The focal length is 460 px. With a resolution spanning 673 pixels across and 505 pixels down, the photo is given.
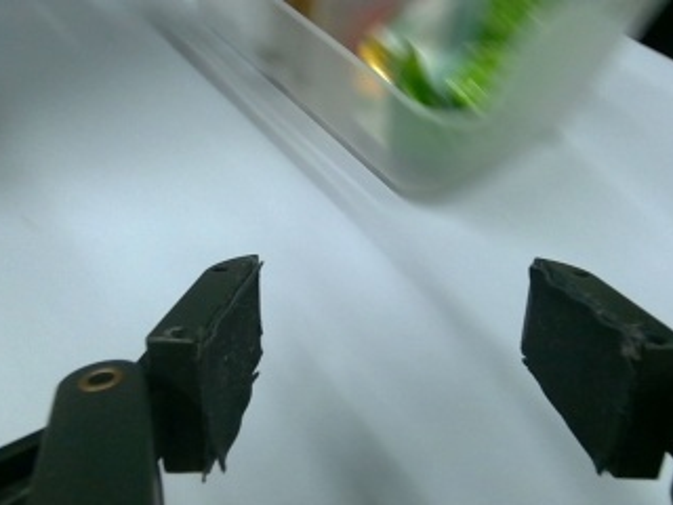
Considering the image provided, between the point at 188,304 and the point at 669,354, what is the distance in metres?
0.075

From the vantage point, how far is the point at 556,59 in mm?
178

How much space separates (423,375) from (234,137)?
0.477ft

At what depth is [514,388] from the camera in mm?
160

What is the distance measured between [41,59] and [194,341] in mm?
261

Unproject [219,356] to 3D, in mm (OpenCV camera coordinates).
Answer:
(-19, 17, 75)

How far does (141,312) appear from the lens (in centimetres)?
16.5

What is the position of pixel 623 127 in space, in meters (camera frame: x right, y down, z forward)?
(0.176, -0.077, 0.273)

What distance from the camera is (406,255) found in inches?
7.56

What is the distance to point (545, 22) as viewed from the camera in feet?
0.486

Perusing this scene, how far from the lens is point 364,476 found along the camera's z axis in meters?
0.138

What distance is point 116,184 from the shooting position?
0.661ft

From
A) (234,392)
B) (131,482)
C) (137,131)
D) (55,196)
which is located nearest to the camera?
(131,482)

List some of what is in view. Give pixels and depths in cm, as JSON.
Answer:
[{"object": "bin", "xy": [472, 135], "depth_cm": 17.9}]

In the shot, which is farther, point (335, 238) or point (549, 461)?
point (335, 238)

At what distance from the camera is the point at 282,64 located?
23.4cm

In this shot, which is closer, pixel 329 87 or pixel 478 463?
pixel 478 463

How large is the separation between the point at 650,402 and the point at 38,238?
20.1cm
